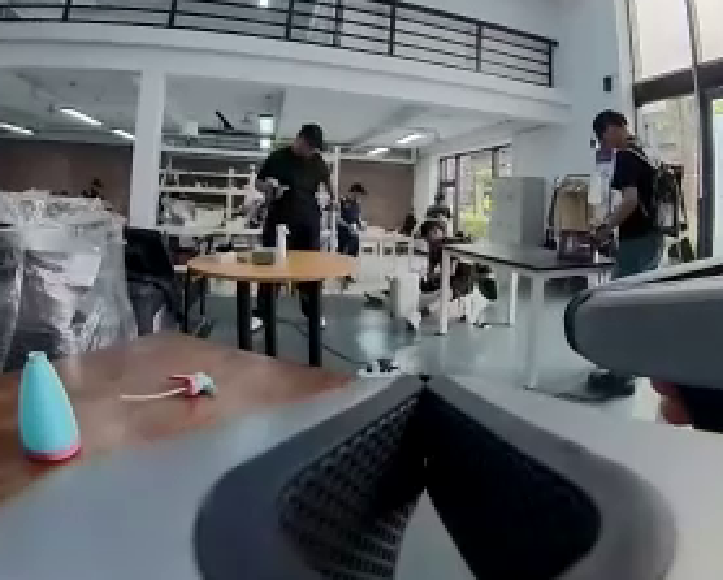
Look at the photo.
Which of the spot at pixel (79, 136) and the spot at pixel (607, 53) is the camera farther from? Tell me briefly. the spot at pixel (79, 136)
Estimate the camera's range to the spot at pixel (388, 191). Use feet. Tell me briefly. The spot at pixel (388, 191) sits about 19.1 ft away.
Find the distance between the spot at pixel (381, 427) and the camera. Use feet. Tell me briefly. Maybe 0.3 ft.
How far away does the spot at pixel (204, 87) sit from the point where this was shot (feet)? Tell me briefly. Around 12.4 ft.
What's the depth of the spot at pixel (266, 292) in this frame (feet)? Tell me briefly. Depth: 8.1 ft.
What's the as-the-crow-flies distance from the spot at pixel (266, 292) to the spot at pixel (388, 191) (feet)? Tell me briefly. ~12.4 ft
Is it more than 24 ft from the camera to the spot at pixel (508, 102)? No
